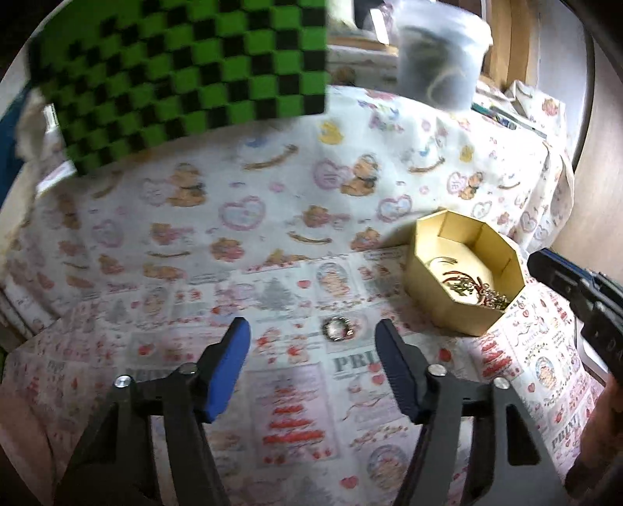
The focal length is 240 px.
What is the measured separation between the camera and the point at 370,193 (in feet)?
0.611

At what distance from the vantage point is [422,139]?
15.5 cm

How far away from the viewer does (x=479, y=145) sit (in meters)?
0.156

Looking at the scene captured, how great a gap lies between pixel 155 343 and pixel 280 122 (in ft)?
0.644

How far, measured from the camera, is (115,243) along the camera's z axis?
0.164 metres

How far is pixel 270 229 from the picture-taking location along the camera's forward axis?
0.198m

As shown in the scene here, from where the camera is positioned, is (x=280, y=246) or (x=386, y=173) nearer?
(x=386, y=173)

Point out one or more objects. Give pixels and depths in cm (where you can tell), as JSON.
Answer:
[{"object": "gold octagonal box", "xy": [447, 307], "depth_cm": 15.5}, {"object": "silver ring", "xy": [337, 329]}]

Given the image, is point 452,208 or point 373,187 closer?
point 373,187

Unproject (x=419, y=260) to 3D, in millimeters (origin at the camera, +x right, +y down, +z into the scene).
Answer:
(86, 0, 174)

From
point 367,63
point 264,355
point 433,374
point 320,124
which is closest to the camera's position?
point 433,374

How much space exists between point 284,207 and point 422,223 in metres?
0.132

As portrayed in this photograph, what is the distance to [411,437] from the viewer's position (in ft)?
0.383

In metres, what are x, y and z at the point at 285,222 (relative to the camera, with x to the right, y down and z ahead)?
(-0.020, -0.031, 0.196)

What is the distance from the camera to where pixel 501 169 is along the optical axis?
0.176 metres

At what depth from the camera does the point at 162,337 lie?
16.8 cm

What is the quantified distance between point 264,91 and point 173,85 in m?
0.049

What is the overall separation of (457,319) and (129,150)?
0.838 feet
